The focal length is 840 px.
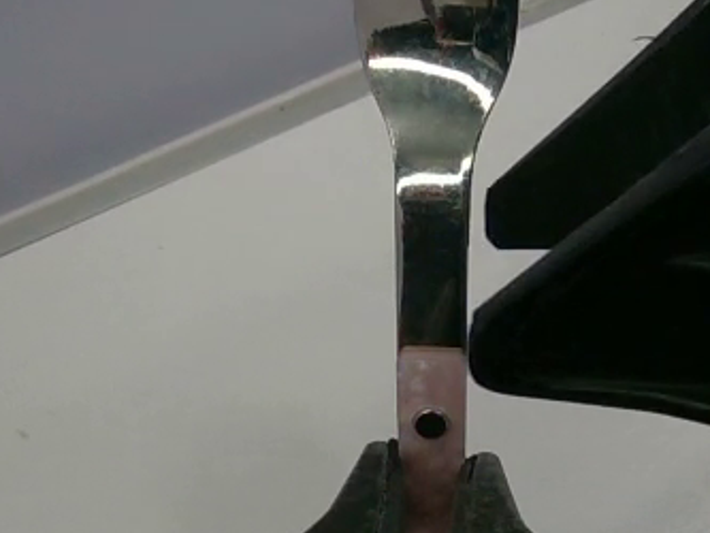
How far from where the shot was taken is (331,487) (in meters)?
0.453

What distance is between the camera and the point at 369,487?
0.381ft

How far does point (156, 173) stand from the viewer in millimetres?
609

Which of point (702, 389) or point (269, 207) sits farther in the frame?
point (269, 207)

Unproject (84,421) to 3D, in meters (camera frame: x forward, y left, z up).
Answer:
(0.504, 0.157, -0.092)

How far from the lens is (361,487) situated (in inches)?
4.55

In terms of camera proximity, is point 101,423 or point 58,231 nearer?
point 101,423

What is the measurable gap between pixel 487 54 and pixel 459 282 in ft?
0.113

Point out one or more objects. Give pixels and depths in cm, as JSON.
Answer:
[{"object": "handle", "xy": [425, 465], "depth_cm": 12.8}]

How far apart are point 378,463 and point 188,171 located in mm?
500

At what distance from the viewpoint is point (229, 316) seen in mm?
527

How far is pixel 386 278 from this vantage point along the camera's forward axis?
523 mm

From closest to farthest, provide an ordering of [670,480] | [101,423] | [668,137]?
[668,137] < [670,480] < [101,423]

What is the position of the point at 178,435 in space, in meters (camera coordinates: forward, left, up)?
(0.488, 0.101, -0.098)

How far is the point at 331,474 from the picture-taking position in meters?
0.458

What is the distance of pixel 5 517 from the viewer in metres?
0.479

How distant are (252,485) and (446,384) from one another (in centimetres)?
35.3

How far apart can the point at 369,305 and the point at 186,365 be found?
11.5cm
